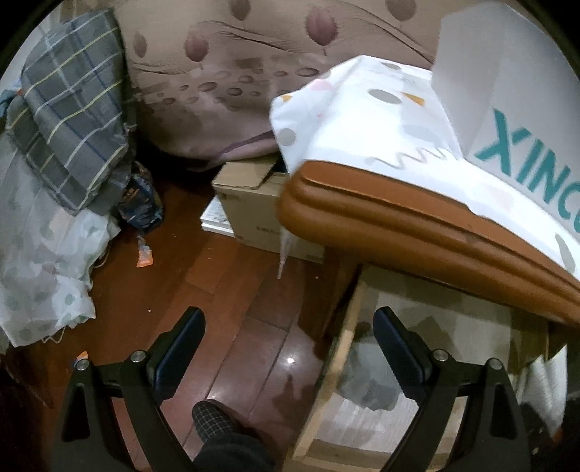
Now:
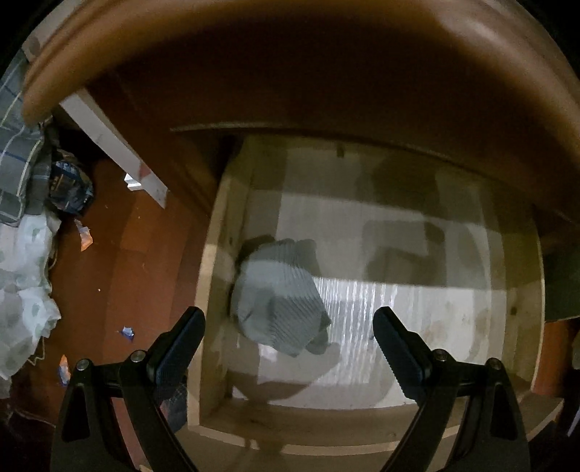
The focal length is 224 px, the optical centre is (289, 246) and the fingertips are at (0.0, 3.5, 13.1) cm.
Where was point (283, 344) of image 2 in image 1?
[367, 400]
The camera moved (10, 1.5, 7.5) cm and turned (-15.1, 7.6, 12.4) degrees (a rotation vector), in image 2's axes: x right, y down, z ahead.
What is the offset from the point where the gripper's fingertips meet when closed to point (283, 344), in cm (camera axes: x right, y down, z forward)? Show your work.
In image 1: (367, 400)
Lens distortion: too large to triangulate
Depth by eye ≈ 16.2 cm
Right of the camera ≈ -0.5 cm
Down from the camera ≈ 7.6 cm
Offset = (right, down, depth) − fingertips = (-0.5, 7.6, 16.2) − (0.0, 3.5, 13.1) = (-0.5, 4.1, 3.1) cm
If I closed now, would that point be between the fingertips? no
